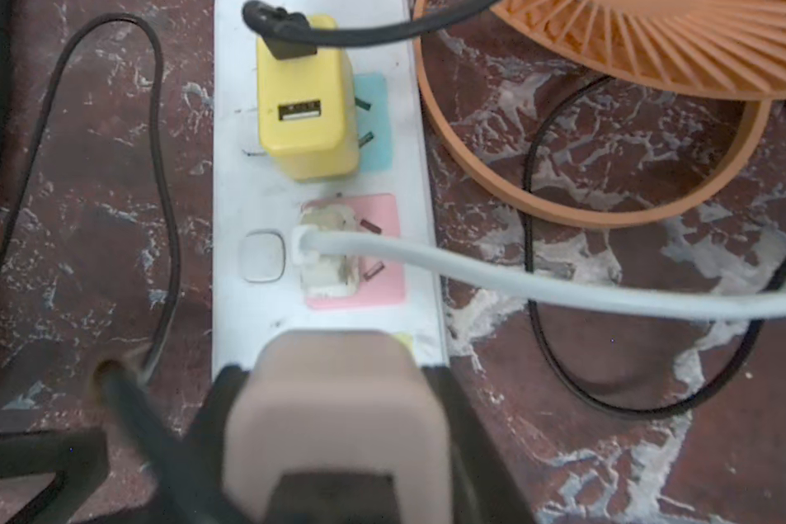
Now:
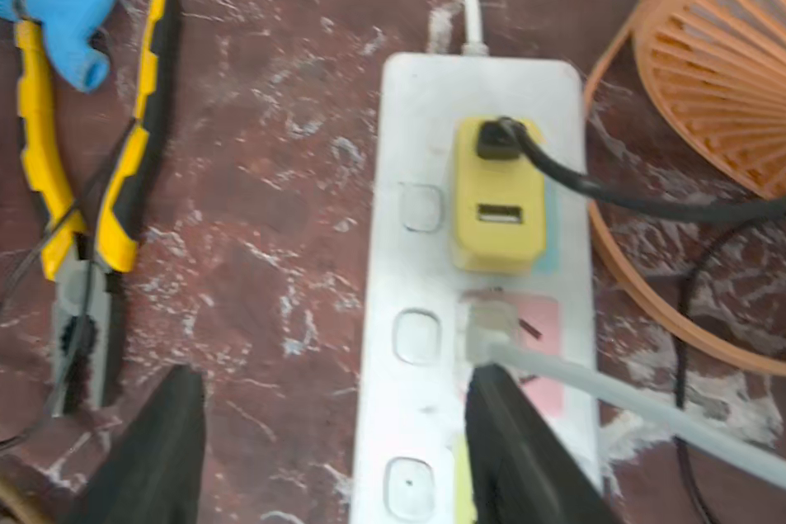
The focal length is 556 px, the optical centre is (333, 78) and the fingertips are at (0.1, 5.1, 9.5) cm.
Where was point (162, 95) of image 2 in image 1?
out of view
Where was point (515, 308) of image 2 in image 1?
[355, 210]
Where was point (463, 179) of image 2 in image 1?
[262, 84]
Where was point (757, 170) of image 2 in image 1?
[571, 36]
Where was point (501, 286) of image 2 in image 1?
[340, 191]
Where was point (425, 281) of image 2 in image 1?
[267, 201]
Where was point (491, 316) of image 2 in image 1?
[325, 219]
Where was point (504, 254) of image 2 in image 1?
[303, 148]
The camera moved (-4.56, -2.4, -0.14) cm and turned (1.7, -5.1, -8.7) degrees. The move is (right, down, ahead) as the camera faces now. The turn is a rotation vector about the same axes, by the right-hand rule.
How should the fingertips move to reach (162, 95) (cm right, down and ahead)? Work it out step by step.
Same point in image 1: out of view, so can't triangulate
Depth by eye ~ 26.2 cm
Right of the camera = (x - centre x) * depth / focal length = (162 - 333) * 26.2 / 556 = -8.1 cm
Down from the camera = (y - centre y) * depth / focal length = (95 - 78) * 26.2 / 556 = 0.8 cm
Offset = (right, down, depth) - fingertips = (-8.1, 0.8, 26.2) - (0.1, 5.1, 9.5) = (-8.2, -4.3, 16.7) cm
Between the fingers? no
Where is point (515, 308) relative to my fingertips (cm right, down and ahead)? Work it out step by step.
Same point in image 1: (355, 210)
Lens distortion: small
Corrected for the turn = (355, 210) rotated by (-1.7, 5.1, 8.7) degrees = (383, 234)
Parallax in x = 383 - 515 = -132 px
Pixels from centre = 383 - 333 = 50 px
Depth = (focal length * move right - pixels from centre * move ahead) / parallax = (556 * (-4.56) - 50 * (-0.14)) / (-132) = (-2535.36 - (-7)) / (-132) = -2528.36 / (-132) = 19.2 cm
Right of the camera ~ 6.3 cm
Down from the camera ~ 7.4 cm
Offset = (right, down, depth) - fingertips = (6.3, 7.4, 19.2) - (0.1, 5.1, 9.5) = (6.2, 2.3, 9.7) cm
Between the fingers? no
